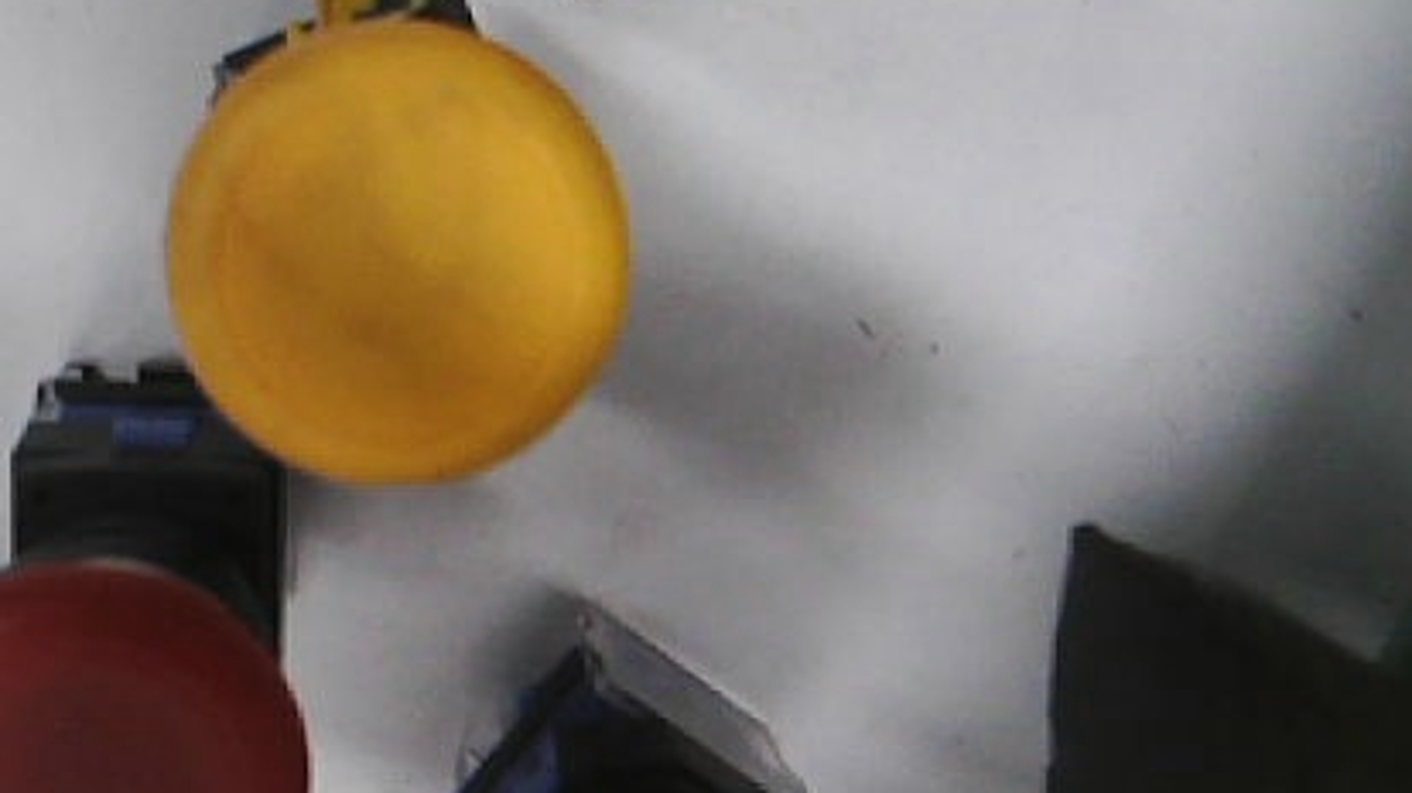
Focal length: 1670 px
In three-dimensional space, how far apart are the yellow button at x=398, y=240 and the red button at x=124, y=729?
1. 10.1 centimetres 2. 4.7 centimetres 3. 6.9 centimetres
2. 4.7 centimetres

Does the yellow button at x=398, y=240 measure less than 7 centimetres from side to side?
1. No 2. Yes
2. Yes

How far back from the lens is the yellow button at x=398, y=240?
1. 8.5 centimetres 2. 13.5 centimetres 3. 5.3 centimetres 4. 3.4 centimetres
2. 13.5 centimetres

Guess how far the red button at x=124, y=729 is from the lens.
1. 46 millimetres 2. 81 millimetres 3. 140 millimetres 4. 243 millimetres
3. 140 millimetres

